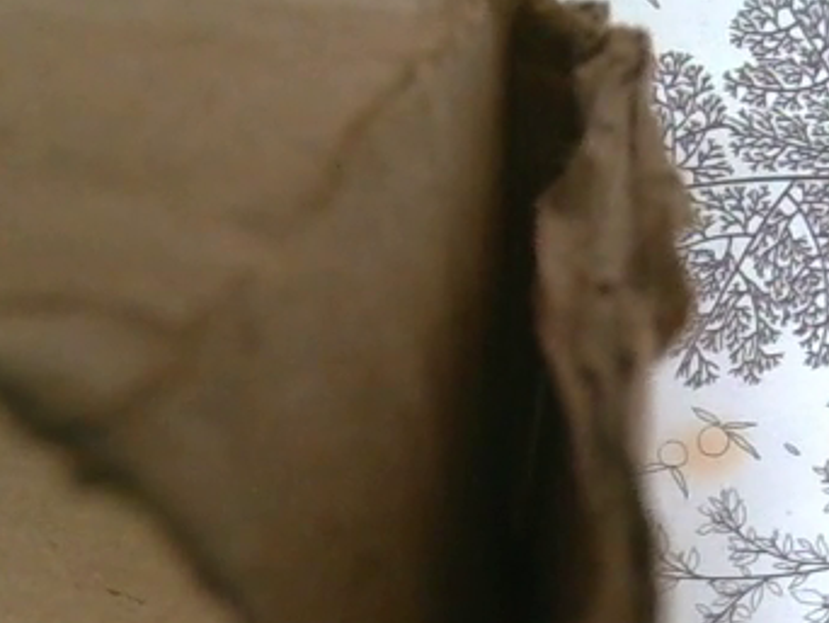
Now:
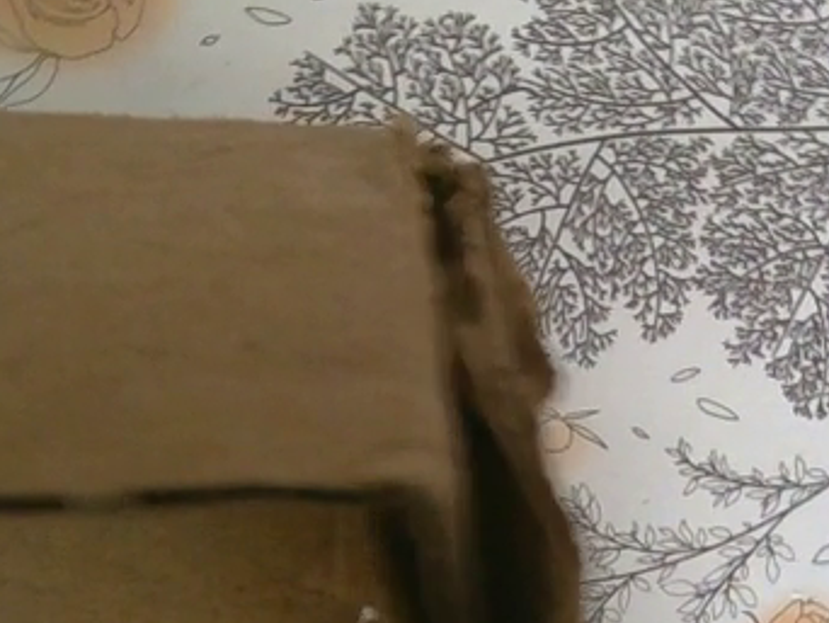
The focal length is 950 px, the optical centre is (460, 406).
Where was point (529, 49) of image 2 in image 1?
[737, 91]
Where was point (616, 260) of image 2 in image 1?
[791, 290]
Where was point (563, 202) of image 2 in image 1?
[749, 231]
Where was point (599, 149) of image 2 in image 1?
[789, 187]
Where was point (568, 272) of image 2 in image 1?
[745, 295]
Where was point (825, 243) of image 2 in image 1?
out of view
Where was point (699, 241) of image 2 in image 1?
out of view
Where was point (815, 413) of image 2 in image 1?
out of view
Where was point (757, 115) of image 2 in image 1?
out of view
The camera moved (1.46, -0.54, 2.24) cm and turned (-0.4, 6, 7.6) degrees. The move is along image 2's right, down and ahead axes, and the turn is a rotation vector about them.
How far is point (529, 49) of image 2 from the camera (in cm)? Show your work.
Same point in image 1: (737, 91)
Lens distortion: small
Corrected for the turn = (737, 91) rotated by (0.4, -6, -7.6) degrees = (590, 64)
Shift in x = 590 − 529 = 61 px
Pixels from centre = 590 − 460 = 130 px
Depth = (focal length × move right − pixels from centre × move ahead) / shift = (950 × 1.46 − 130 × 2.24) / 61 = (1387 − 291.2) / 61 = 1095.8 / 61 = 18.0 cm
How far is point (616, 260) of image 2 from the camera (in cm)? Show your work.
Same point in image 1: (791, 290)
Lens distortion: small
Corrected for the turn = (791, 290) rotated by (0.4, -6, -7.6) degrees = (666, 252)
Shift in x = 666 − 616 = 50 px
Pixels from centre = 666 − 460 = 206 px
Depth = (focal length × move right − pixels from centre × move ahead) / shift = (950 × 1.46 − 206 × 2.24) / 50 = (1387 − 461.44) / 50 = 925.56 / 50 = 18.5 cm
